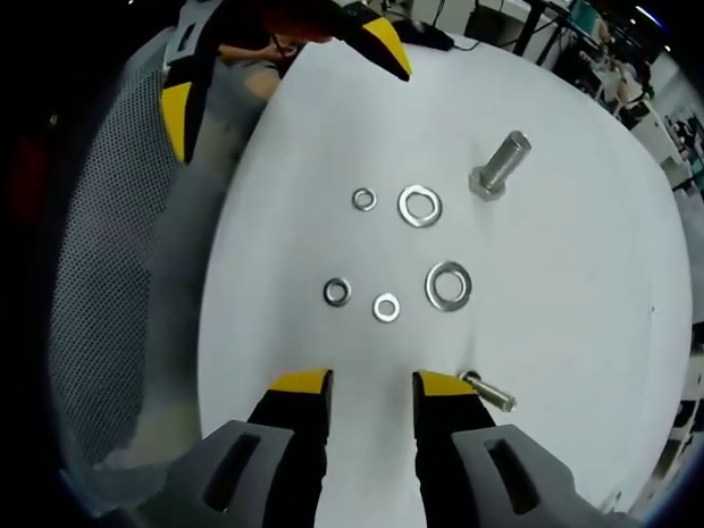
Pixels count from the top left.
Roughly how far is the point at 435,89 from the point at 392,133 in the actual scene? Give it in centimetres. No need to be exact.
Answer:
About 10 cm.
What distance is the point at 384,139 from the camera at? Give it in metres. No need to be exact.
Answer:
About 0.20 m.
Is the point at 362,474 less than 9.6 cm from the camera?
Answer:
No.
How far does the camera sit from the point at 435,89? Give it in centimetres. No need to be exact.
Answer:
About 21 cm.
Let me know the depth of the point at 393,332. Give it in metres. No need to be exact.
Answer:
About 0.16 m.
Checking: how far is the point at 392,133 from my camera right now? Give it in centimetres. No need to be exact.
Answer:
About 20 cm.
